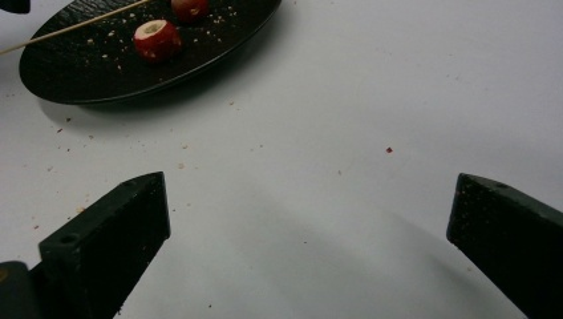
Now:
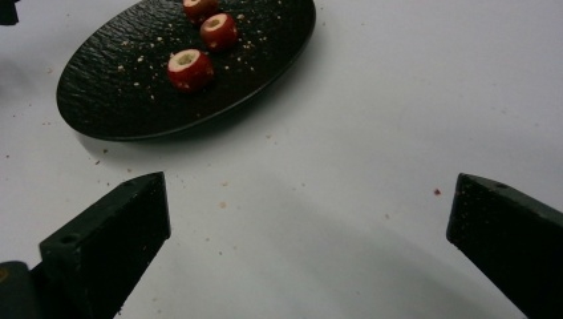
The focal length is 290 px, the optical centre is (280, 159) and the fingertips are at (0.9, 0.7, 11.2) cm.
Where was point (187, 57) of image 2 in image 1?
[154, 27]
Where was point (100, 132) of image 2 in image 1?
[60, 96]
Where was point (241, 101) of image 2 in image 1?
[204, 64]
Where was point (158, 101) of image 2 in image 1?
[124, 71]
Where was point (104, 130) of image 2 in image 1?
[65, 95]
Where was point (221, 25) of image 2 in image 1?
out of view
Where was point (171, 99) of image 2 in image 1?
[137, 68]
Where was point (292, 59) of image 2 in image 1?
[257, 27]
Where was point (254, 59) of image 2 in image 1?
[222, 31]
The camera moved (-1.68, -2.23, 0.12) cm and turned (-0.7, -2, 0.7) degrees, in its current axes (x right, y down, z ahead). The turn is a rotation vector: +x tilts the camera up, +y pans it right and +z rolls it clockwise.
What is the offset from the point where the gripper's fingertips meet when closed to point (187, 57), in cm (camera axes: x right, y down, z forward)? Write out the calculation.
In image 1: (154, 27)
Lens distortion: small
Without the rotation = (154, 27) rotated by (0.7, 2, -0.7) degrees = (164, 26)
Shift in y = 26 - 57 = -31 px
Pixels from centre = 26 - 159 = -133 px
Depth = (focal length * move down - pixels from centre * move ahead) / shift = (290 * (-2.23) - (-133) * 0.12) / (-31) = (-646.7 - (-15.96)) / (-31) = -630.74 / (-31) = 20.3 cm
Right of the camera = (x - centre x) * depth / focal length = (187 - 280) * 20.3 / 290 = -6.5 cm
Down from the camera = (y - centre y) * depth / focal length = (57 - 159) * 20.3 / 290 = -7.1 cm
From the fingertips = (right, down, depth) - fingertips = (-6.5, -7.1, 20.3) - (0.9, 0.7, 11.2) = (-7.4, -7.8, 9.1) cm
Would the fingertips close on that exact spot? no
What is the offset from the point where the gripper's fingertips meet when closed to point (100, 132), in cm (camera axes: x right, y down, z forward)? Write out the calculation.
In image 1: (60, 96)
Lens distortion: small
Without the rotation = (60, 96) rotated by (0.7, 2, -0.7) degrees = (74, 96)
Shift in y = 96 - 132 = -36 px
Pixels from centre = 96 - 159 = -63 px
Depth = (focal length * move down - pixels from centre * move ahead) / shift = (290 * (-2.23) - (-63) * 0.12) / (-36) = (-646.7 - (-7.56)) / (-36) = -639.14 / (-36) = 17.8 cm
Right of the camera ≈ -11.2 cm
Down from the camera ≈ -1.7 cm
From the fingertips = (right, down, depth) - fingertips = (-11.2, -1.7, 17.8) - (0.9, 0.7, 11.2) = (-12.1, -2.4, 6.6) cm
Would the fingertips close on that exact spot? no
